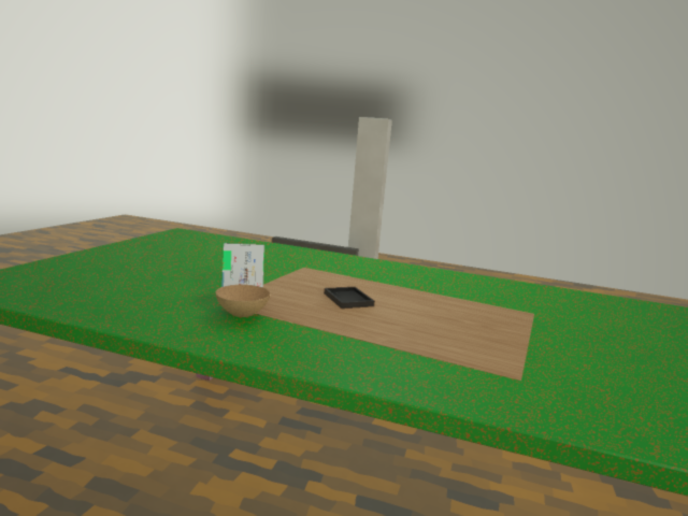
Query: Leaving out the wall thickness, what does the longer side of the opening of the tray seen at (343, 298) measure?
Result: 8.0cm.
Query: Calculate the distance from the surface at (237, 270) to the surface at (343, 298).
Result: 20.5cm.
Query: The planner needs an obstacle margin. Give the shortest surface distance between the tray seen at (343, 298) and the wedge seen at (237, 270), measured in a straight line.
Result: 12.0cm.
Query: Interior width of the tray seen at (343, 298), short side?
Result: 5.9cm.
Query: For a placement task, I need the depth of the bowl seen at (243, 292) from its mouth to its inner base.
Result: 3.0cm.
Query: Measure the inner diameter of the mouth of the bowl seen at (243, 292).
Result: 8.7cm.
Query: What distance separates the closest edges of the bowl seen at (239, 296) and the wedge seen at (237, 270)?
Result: 2.8cm.
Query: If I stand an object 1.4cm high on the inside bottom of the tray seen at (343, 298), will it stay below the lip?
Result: No.
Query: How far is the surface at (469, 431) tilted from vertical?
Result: 0°.
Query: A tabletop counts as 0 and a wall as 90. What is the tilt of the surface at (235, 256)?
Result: 63°.
